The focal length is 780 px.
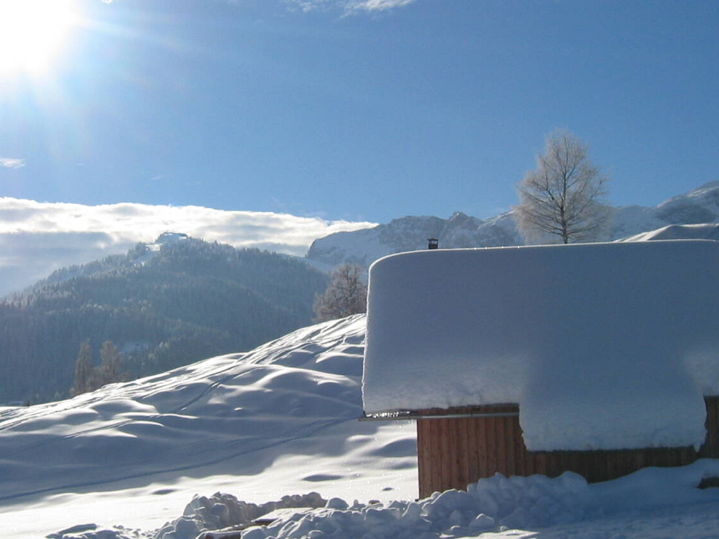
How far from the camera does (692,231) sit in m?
38.6

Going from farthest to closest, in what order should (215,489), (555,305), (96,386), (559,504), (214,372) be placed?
(96,386) > (214,372) > (215,489) > (555,305) > (559,504)

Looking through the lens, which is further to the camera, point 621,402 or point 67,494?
point 67,494

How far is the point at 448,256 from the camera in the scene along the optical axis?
49.2 feet

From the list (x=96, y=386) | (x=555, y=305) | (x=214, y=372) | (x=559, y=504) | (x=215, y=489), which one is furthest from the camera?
(x=96, y=386)

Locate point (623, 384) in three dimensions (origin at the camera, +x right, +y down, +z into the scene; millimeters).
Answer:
(4253, 1861, 13089)

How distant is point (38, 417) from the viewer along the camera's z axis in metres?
33.2

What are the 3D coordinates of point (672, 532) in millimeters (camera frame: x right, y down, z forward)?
(3817, 3232, 10012)

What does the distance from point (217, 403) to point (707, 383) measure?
24604 mm

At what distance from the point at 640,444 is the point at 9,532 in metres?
13.8

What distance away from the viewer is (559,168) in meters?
43.6

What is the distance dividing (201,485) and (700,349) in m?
17.3

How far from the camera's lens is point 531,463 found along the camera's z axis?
1353cm

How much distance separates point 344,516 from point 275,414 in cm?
2136

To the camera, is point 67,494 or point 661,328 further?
point 67,494

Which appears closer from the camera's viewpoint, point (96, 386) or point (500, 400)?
point (500, 400)

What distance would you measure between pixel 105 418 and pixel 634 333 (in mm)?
25664

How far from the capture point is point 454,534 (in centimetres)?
1136

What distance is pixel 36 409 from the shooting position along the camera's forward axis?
3609 centimetres

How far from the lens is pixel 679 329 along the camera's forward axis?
13.9 meters

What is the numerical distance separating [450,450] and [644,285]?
4.55 m

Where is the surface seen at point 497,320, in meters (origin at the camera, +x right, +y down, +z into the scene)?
(2.43, 0.90, 14.06)

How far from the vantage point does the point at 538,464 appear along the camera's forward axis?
13.5 metres
